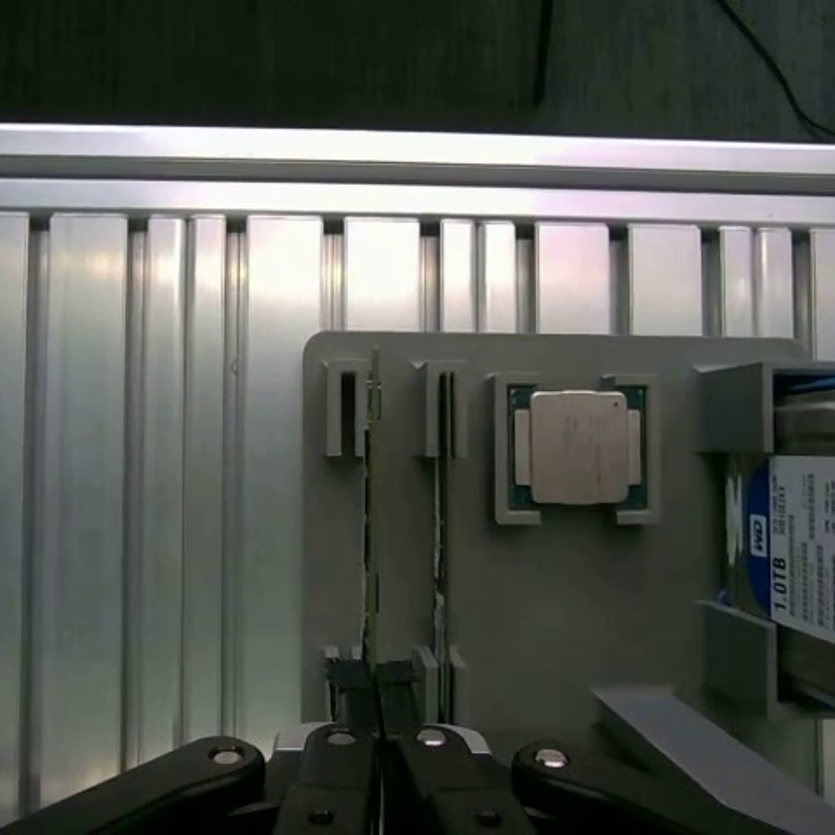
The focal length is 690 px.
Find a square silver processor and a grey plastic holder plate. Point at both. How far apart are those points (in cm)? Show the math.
Square silver processor: at (576, 434), depth ≈ 26.0 cm
Grey plastic holder plate: at (569, 604), depth ≈ 27.0 cm
Gap in the image plane ≈ 6.8 cm
Depth gap = 27.0 - 26.0 = 1.0 cm
Distance = √(gap in the image plane² + depth gap²) = √(6.8² + 1.0²) = 6.9 cm
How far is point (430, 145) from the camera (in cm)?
28.4
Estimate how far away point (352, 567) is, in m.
0.268
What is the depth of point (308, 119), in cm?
114.7
